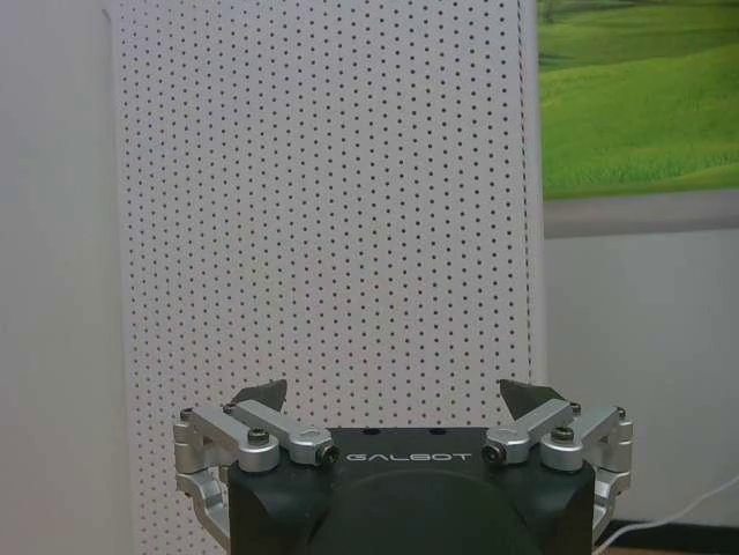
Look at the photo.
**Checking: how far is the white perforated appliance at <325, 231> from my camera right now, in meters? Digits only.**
0.542

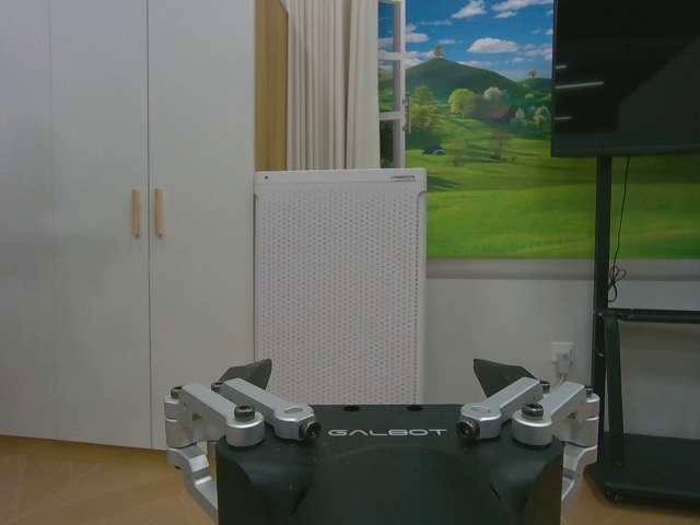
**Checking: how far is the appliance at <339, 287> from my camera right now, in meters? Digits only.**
1.367

